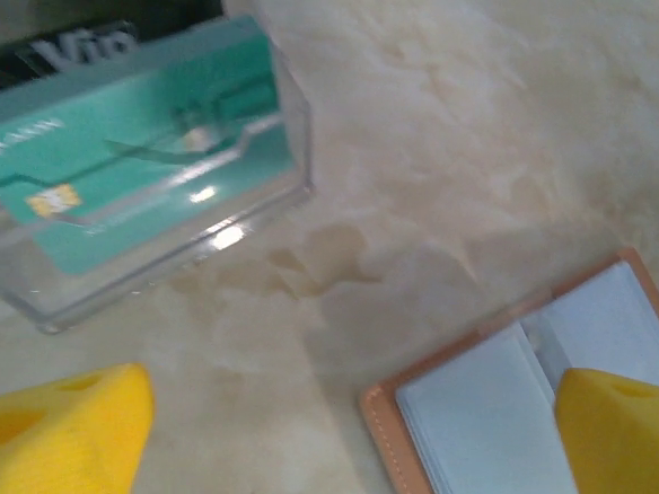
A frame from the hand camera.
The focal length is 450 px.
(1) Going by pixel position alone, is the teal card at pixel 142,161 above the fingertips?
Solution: yes
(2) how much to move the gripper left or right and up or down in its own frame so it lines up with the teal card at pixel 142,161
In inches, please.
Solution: 2.5 in left and 1.2 in up
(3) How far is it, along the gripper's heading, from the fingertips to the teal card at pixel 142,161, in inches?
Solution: around 2.3 in
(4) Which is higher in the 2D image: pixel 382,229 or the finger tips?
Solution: pixel 382,229
